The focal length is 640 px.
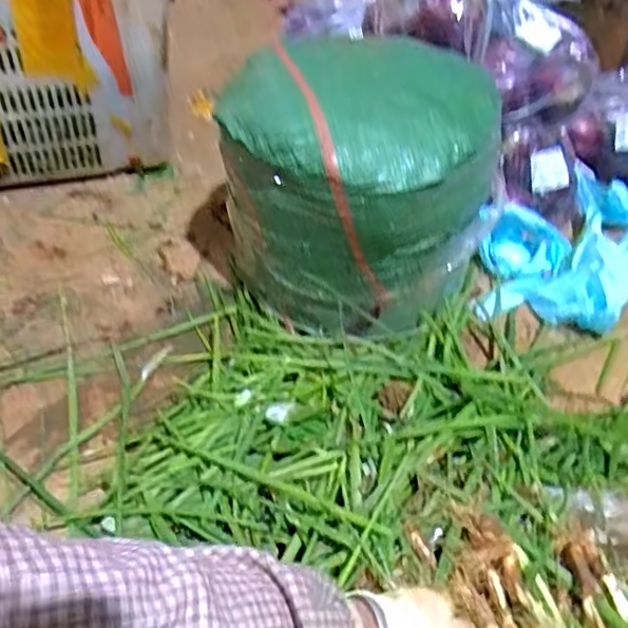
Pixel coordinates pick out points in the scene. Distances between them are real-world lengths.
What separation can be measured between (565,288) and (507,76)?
0.27 metres

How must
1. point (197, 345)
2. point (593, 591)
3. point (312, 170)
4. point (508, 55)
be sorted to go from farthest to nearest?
point (508, 55)
point (197, 345)
point (312, 170)
point (593, 591)

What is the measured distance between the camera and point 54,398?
0.66 metres

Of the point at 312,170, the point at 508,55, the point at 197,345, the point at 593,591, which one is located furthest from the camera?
the point at 508,55

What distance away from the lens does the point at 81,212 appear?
864 millimetres

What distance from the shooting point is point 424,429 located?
0.59m

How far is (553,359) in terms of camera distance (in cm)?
74.0

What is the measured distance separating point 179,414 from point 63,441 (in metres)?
0.11

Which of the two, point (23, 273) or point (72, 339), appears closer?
point (72, 339)

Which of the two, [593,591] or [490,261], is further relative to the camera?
[490,261]

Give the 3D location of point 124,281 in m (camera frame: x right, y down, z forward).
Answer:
(-0.235, -0.040, 0.790)

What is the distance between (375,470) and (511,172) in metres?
0.48

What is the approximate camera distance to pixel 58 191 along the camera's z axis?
2.983 ft

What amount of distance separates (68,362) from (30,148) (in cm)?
33.3

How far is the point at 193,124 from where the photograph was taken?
99.9cm

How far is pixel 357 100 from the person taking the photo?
65.3cm

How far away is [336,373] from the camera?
2.142 feet

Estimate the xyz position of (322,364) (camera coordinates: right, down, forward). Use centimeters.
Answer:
(0.9, 5.2, 65.5)

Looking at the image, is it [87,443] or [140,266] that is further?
[140,266]

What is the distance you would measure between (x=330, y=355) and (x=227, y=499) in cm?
18.6

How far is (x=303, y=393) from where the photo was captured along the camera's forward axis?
0.62 m

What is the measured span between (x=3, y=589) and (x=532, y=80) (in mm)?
784

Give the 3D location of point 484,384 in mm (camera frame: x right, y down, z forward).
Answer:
(176, 73, 653)
